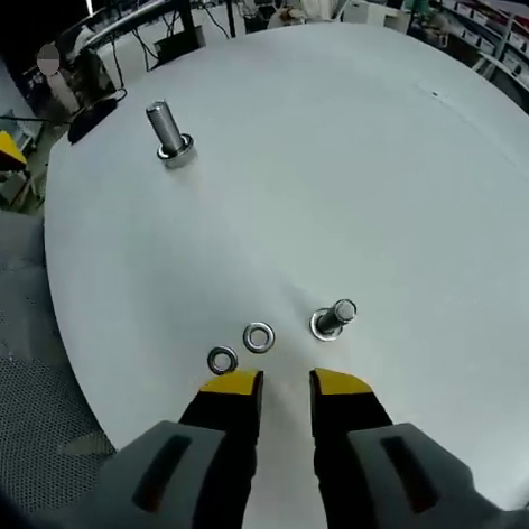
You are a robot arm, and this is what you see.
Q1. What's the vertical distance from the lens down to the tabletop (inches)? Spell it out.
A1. Six inches.

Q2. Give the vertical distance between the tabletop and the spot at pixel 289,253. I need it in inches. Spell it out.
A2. Zero inches.

